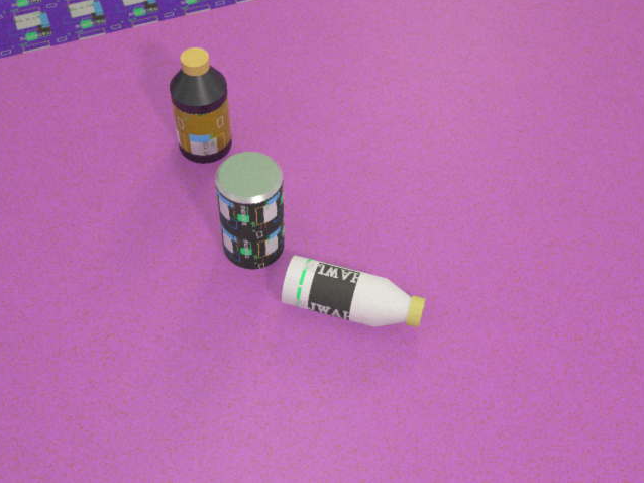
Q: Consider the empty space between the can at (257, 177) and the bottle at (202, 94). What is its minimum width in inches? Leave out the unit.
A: 4
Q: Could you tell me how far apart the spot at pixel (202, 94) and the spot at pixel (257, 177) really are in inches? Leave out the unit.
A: 6
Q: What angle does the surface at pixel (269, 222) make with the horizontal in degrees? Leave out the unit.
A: 90
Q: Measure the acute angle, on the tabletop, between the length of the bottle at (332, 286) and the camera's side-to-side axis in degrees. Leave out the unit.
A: 16
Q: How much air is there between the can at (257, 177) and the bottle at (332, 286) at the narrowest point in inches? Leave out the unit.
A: 1
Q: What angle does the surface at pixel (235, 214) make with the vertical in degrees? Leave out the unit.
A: 0
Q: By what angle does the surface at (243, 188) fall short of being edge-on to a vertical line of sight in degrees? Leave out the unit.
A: 90
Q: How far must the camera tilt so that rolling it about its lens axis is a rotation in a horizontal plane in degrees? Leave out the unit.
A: 35
